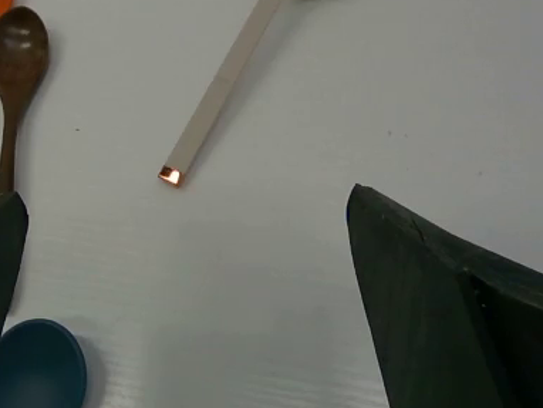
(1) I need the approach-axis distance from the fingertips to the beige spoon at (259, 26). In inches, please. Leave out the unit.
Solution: 5.7
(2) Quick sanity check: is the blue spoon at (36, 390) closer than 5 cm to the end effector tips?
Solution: no
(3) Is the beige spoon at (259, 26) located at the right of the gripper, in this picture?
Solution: yes
